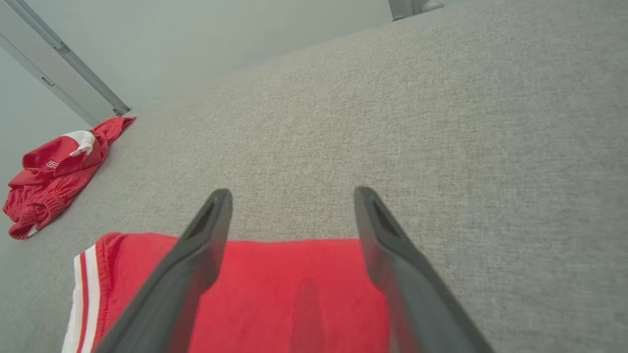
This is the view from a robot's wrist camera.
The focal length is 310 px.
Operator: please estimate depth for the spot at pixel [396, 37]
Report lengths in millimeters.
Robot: about 280 mm
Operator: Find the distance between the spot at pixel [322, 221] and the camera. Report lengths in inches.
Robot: about 7.3 in
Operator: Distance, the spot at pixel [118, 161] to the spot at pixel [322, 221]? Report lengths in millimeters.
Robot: about 327 mm
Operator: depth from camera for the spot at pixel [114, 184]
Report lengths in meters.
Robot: about 0.338 m
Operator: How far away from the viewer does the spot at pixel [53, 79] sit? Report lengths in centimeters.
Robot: about 81.3 cm
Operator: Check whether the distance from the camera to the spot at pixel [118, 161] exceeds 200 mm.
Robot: yes
